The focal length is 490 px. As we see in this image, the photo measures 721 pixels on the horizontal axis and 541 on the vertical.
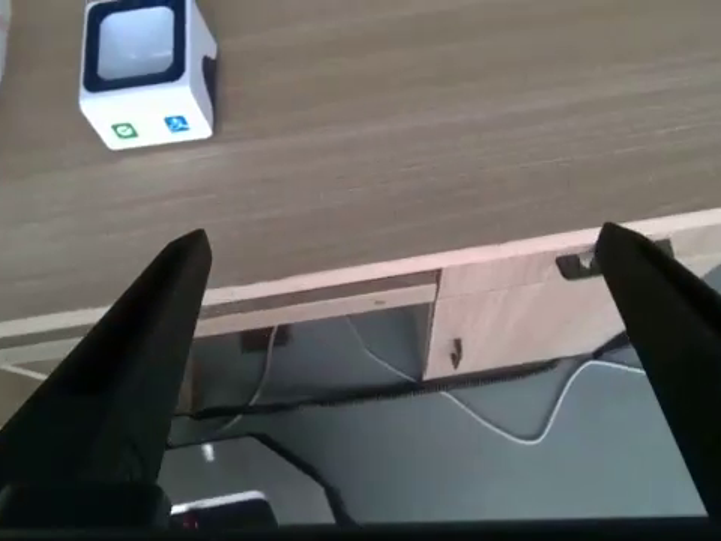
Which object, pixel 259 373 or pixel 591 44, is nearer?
pixel 591 44

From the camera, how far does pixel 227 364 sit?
3.405ft

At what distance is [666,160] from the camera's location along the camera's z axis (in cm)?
38.4

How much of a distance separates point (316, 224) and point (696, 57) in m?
0.36

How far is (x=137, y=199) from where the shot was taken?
0.40 metres

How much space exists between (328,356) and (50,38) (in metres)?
0.73

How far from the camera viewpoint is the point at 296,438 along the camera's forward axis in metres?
0.98

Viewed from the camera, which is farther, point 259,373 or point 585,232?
point 259,373

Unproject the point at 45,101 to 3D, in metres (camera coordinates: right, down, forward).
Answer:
(-0.289, -0.155, 0.447)

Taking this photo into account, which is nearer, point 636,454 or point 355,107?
point 355,107

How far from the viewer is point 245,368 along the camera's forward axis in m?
1.03

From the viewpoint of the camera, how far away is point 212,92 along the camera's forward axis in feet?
1.41

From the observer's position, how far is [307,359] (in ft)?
3.40

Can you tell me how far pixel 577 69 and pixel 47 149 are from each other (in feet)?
1.53

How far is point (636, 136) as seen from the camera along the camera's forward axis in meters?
0.39

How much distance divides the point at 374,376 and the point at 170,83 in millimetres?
753

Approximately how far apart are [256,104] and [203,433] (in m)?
0.76

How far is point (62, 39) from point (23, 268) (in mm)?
253

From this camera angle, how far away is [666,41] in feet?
1.42

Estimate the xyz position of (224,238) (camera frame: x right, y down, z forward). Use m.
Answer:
(-0.104, -0.025, 0.377)

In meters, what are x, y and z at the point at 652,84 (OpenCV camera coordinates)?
(0.250, -0.159, 0.413)
